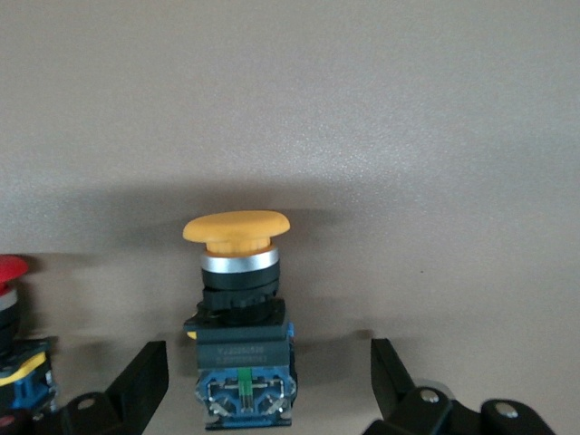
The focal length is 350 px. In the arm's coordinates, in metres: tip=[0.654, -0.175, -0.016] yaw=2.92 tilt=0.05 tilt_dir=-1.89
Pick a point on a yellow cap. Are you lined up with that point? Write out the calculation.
Yellow cap: pixel (232, 233)
Where the gripper would land: (268, 346)
Offset right in the picture ≈ -0.010 m
Offset up in the picture ≈ 0.057 m
Picture right, in the arm's axes = (cos(yaw), sin(yaw)) = (cos(2.92), sin(2.92)) = (-0.976, 0.220)
Picture up, in the arm's axes = (-sin(yaw), cos(yaw)) = (-0.220, -0.976)
Move = offset right · picture right + offset up · picture up = -0.010 · (-0.976, 0.220) + 0.057 · (-0.220, -0.976) = (-0.003, -0.058) m
Target = tip + move = (0.654, -0.175) + (-0.003, -0.058) = (0.651, -0.233) m
Distance to move = √((-0.003)² + (-0.058)²) = 0.058 m
Lined up (within 0.02 m)? 0.058 ≥ 0.02, so no
